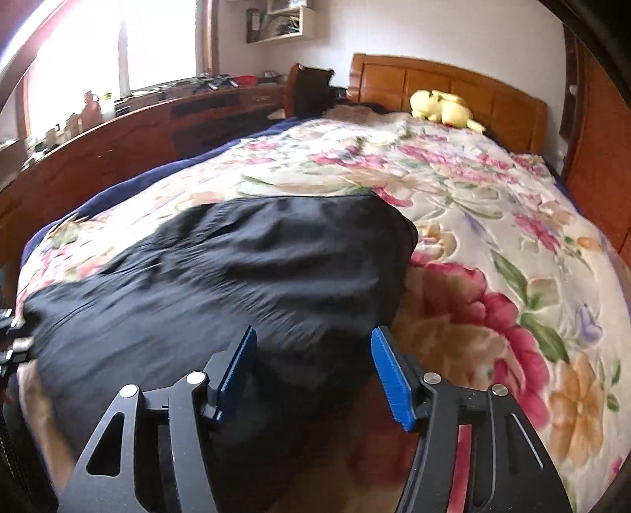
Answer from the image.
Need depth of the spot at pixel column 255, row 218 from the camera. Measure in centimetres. 21.7
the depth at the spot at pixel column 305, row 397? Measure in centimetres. 11.9
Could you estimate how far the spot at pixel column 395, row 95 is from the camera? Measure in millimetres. 1266
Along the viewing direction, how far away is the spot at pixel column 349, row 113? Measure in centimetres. 122.0
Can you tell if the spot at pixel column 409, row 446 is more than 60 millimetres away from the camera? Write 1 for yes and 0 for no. 1
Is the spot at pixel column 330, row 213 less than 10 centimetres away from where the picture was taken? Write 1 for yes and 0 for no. 0
